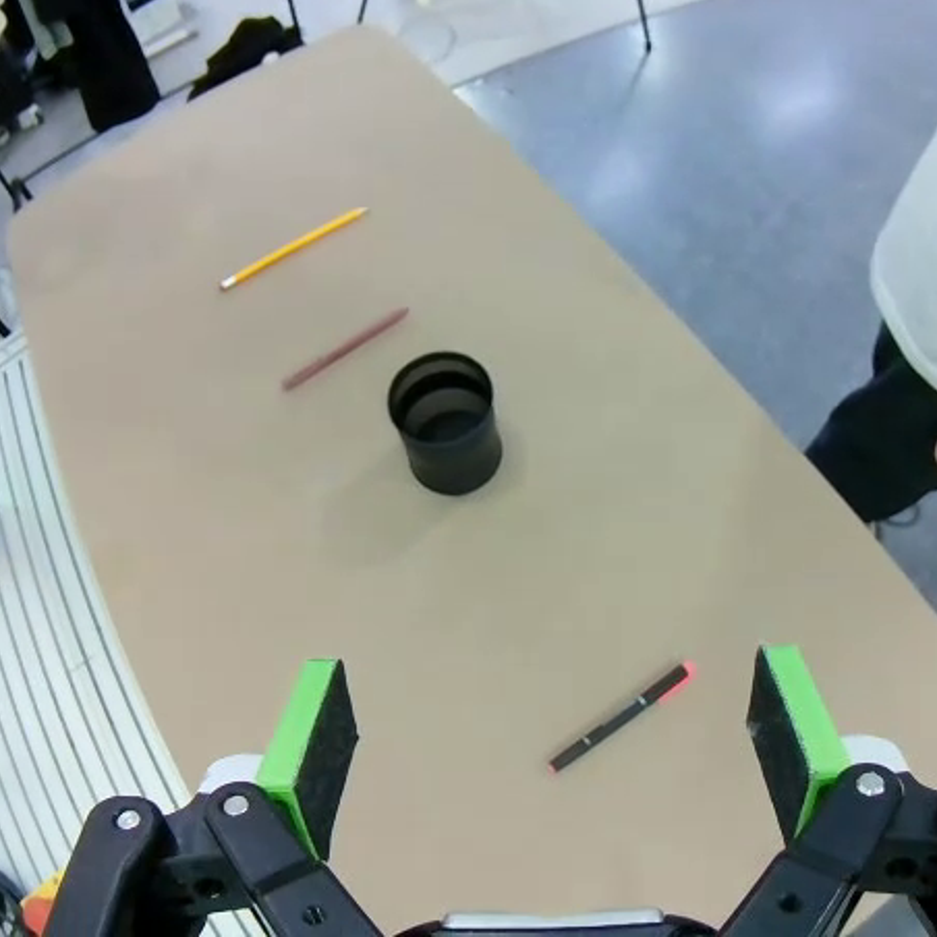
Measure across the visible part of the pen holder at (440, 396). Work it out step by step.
Actual span: about 11.7 cm
Edge pixels: (424, 358), (476, 488)
Span in pixels = sqrt((476 - 424)^2 + (488 - 358)^2) = 140 px
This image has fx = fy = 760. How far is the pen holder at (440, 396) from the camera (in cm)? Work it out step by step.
Distance from the camera = focal length * actual span / span in pixels = 760 * 11.7 / 140 = 63.5 cm
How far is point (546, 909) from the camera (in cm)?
49.3
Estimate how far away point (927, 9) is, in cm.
256.0
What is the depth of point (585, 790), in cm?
53.2
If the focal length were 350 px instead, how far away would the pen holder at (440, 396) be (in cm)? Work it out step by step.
Distance from the camera = focal length * actual span / span in pixels = 350 * 11.7 / 140 = 29.2 cm
